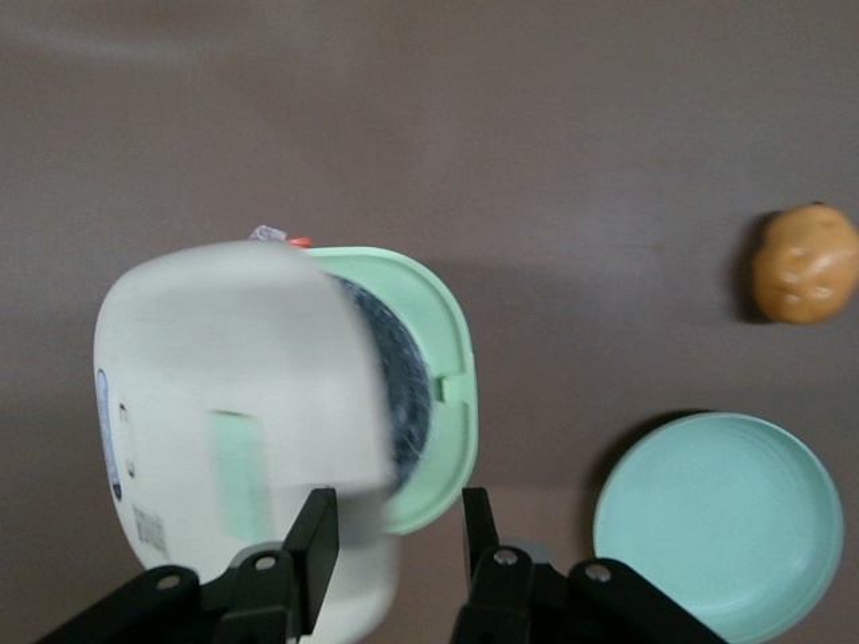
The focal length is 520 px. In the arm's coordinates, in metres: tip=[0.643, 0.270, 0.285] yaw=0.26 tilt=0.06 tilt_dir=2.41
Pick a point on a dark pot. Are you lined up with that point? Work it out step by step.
Dark pot: pixel (403, 376)
Going straight down, the gripper lands at: (424, 412)
Gap right in the picture: about -0.010 m
Gap up in the picture: about 0.018 m
Picture right, in the arm's axes = (cos(yaw), sin(yaw)) = (cos(0.26), sin(0.26)) = (0.966, 0.257)
Picture up, in the arm's axes = (-sin(yaw), cos(yaw)) = (-0.257, 0.966)
Move = gap right * picture right + gap up * picture up = -0.010 * (0.966, 0.257) + 0.018 * (-0.257, 0.966) = (-0.014, 0.015) m
Target = tip + move = (0.643, 0.270) + (-0.014, 0.015) = (0.629, 0.285) m
Length of the move = sqrt((-0.014)^2 + 0.015^2) = 0.021 m
Lined up (within 0.02 m)? 0.021 >= 0.02, so no
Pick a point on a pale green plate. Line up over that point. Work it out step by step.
Pale green plate: pixel (718, 523)
Going straight down, the gripper lands at: (424, 412)
Gap right in the picture: about 0.234 m
Gap up in the picture: about -0.143 m
Picture right, in the arm's axes = (cos(yaw), sin(yaw)) = (cos(0.26), sin(0.26)) = (0.966, 0.257)
Picture up, in the arm's axes = (-sin(yaw), cos(yaw)) = (-0.257, 0.966)
Move = gap right * picture right + gap up * picture up = 0.234 * (0.966, 0.257) + (-0.143) * (-0.257, 0.966) = (0.263, -0.078) m
Target = tip + move = (0.643, 0.270) + (0.263, -0.078) = (0.906, 0.192) m
Length of the move = sqrt(0.263^2 + (-0.078)^2) = 0.274 m
Already lined up (within 0.02 m)? 0.274 >= 0.02, so no
